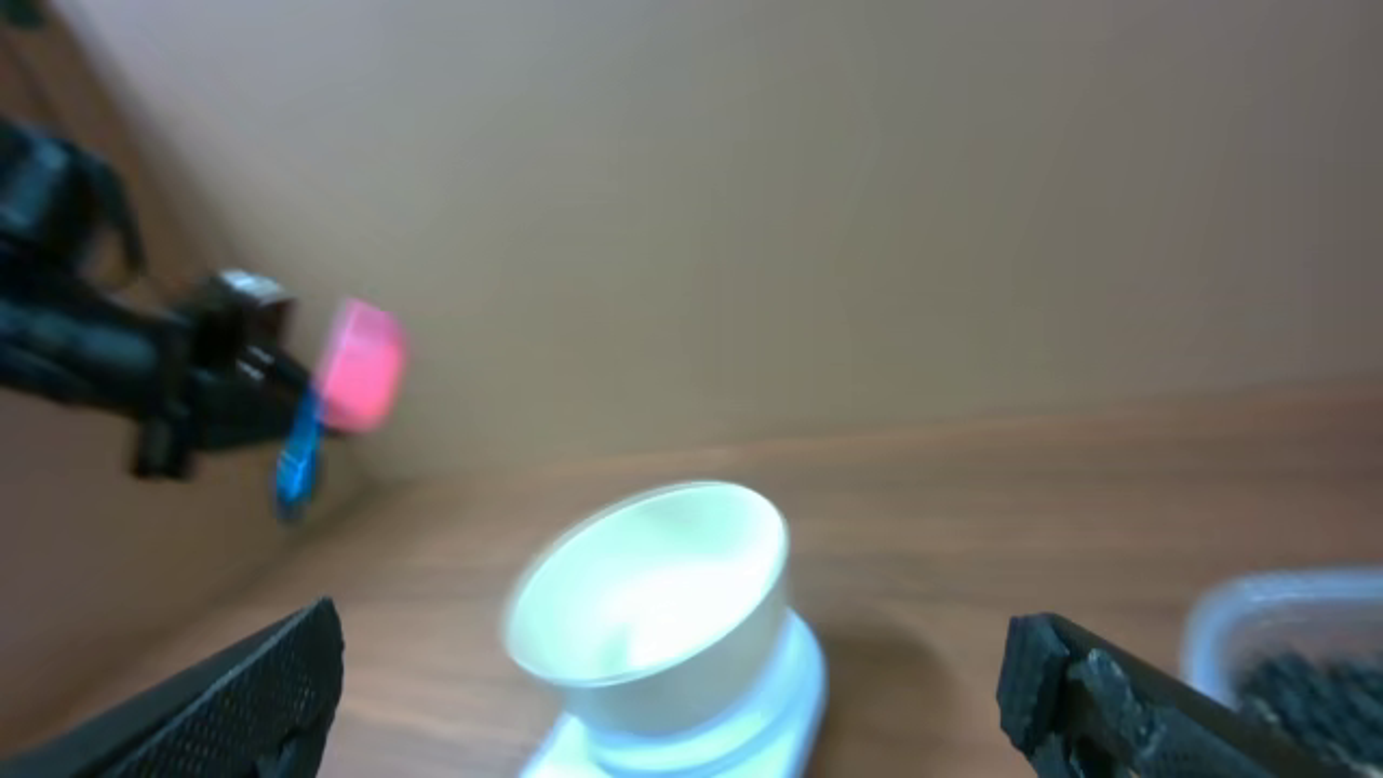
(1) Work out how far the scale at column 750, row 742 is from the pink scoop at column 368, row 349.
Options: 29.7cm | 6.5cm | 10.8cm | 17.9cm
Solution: 29.7cm
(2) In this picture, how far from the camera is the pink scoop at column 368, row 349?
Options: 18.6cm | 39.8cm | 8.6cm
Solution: 39.8cm
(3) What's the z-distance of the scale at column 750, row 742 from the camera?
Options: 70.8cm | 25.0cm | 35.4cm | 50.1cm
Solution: 35.4cm
